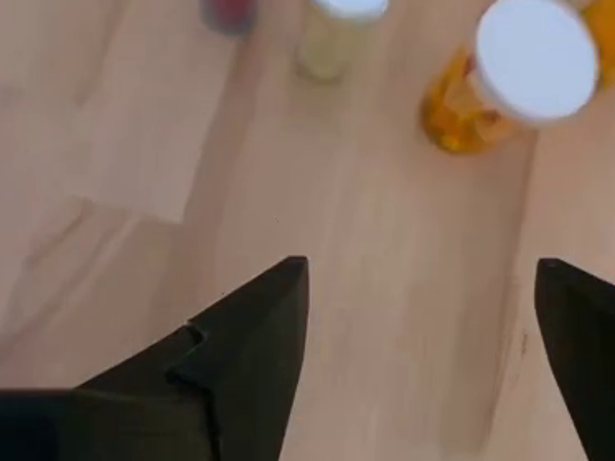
left/right shift for the white cap at (535,48): Right by 42 millimeters.
remaining gripper advance to the white cap at (535,48): 88 millimeters.
the small medicine bottle at (516,83) lateral offset from the gripper axis: Right by 35 millimeters.
the small medicine bottle at (516,83) distance along gripper axis: 81 millimeters.
